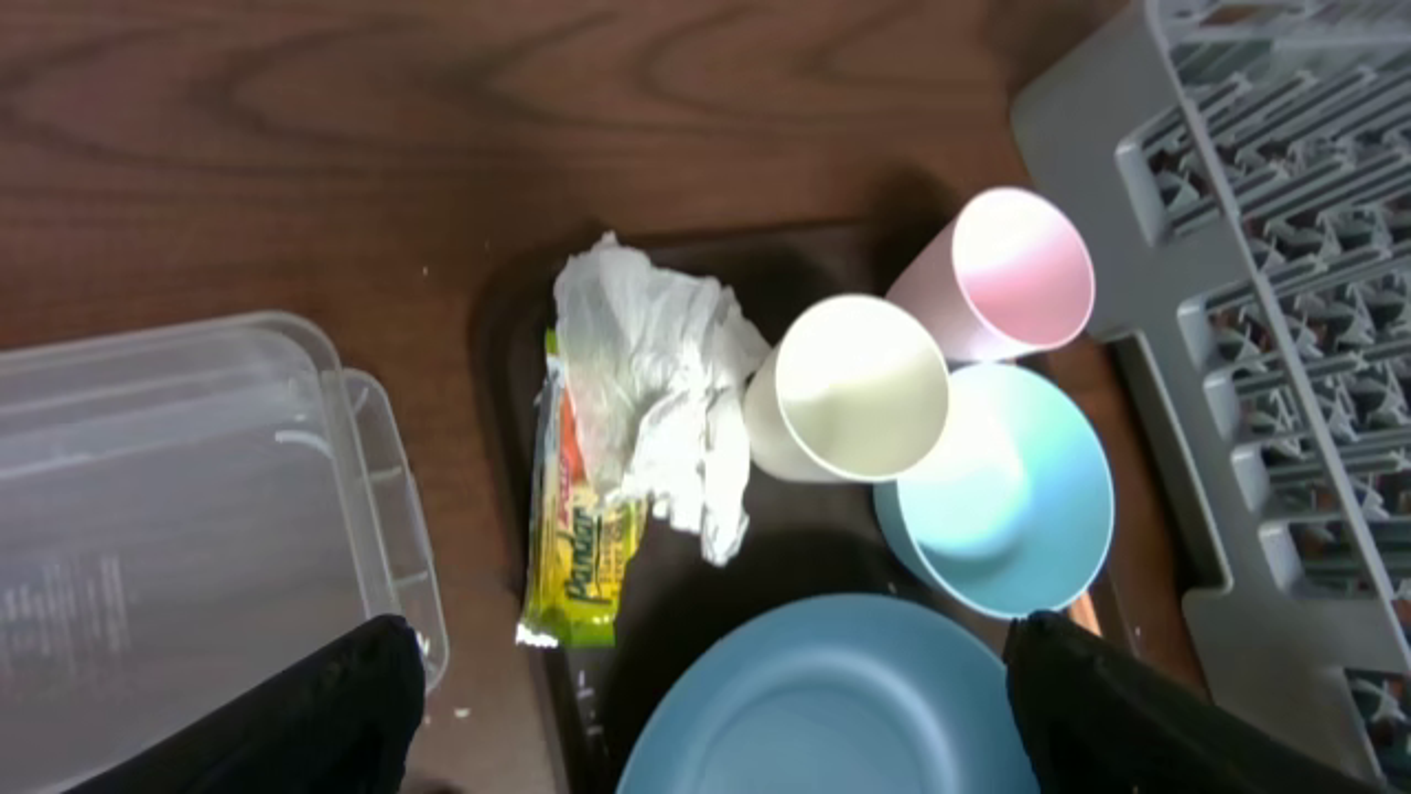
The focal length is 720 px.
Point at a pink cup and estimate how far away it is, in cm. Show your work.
Position in the image: (997, 285)
Opposite edges: (947, 228), (1063, 343)
Span in the image = sqrt((1063 - 947)^2 + (343 - 228)^2) = 163 px
True span: about 7.4 cm
Depth = focal length * true span / span in the image = 720 * 7.4 / 163 = 32.7 cm
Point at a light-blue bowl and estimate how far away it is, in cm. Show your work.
Position in the image: (997, 519)
Opposite edges: (945, 590), (1073, 405)
Span in the image = sqrt((1073 - 945)^2 + (590 - 405)^2) = 225 px
True span: about 11.3 cm
Depth = focal length * true span / span in the image = 720 * 11.3 / 225 = 36.2 cm
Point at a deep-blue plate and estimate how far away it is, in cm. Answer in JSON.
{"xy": [845, 698], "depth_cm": 33.4}
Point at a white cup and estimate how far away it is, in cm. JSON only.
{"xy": [849, 389], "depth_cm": 32.2}
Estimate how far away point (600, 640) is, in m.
0.305
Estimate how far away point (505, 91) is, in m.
0.370
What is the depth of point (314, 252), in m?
0.327
